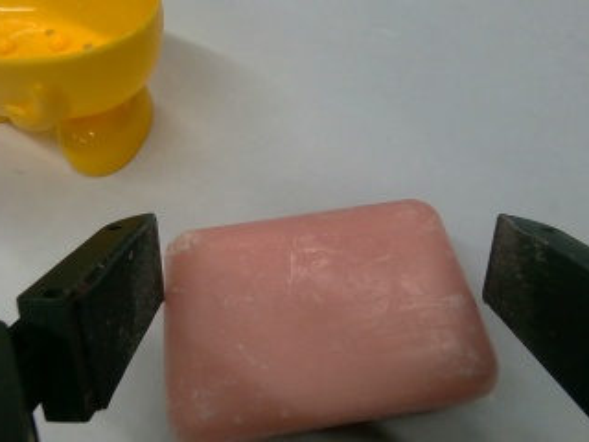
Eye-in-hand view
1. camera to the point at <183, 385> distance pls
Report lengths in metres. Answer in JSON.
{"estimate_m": 0.076}
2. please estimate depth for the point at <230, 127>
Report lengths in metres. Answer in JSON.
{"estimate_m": 0.164}
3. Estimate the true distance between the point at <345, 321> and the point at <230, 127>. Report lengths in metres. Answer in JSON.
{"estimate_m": 0.109}
